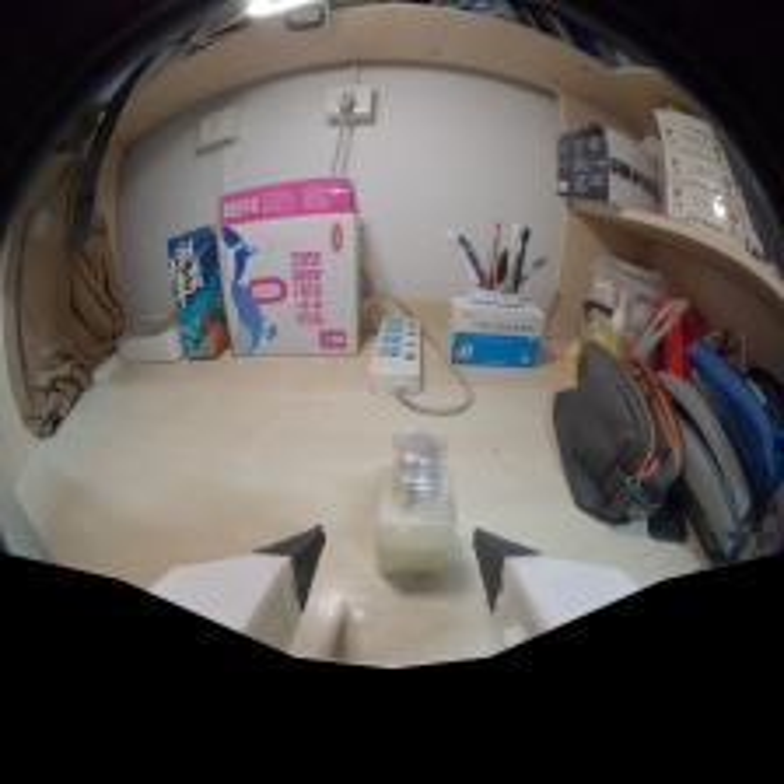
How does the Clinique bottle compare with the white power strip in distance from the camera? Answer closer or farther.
closer
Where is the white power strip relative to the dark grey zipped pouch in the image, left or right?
left
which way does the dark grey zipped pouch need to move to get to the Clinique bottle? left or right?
left
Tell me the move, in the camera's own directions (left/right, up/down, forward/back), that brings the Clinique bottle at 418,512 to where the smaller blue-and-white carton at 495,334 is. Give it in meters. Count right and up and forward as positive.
(0.141, 0.159, 0.276)
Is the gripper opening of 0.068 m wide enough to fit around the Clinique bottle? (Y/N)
Y.
